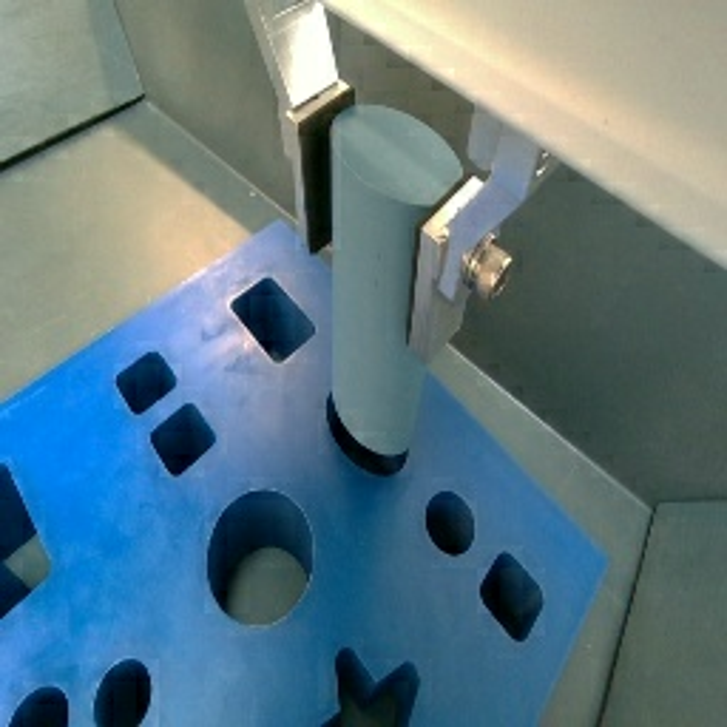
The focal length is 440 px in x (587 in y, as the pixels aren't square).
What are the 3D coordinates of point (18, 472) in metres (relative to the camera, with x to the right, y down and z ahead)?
(-0.144, 0.035, 0.187)

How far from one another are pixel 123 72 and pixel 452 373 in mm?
368

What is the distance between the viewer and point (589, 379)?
0.879 ft

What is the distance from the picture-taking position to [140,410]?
23.5 cm

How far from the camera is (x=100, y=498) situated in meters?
0.19

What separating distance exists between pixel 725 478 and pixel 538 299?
0.405 feet

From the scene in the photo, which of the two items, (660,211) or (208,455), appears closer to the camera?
(660,211)

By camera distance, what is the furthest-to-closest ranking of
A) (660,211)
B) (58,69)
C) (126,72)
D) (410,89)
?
(126,72)
(58,69)
(410,89)
(660,211)

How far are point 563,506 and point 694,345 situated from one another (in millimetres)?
96

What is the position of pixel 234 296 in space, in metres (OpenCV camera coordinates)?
(-0.068, -0.028, 0.248)

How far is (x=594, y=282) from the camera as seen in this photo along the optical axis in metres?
0.25

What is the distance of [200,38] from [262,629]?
35.0 cm

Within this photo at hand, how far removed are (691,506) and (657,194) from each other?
0.825 ft

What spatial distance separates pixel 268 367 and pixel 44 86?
1.040ft

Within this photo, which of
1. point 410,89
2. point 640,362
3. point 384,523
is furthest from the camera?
point 410,89

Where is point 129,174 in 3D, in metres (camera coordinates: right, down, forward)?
(-0.189, -0.118, 0.368)

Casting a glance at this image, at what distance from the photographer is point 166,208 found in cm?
35.3

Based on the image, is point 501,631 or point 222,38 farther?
point 222,38

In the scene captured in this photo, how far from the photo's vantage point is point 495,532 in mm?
198

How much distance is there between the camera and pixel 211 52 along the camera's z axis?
14.13 inches

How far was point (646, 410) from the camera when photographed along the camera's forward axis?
0.837 ft

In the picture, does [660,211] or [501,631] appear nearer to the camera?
[660,211]

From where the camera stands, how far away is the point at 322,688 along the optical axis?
16.1cm
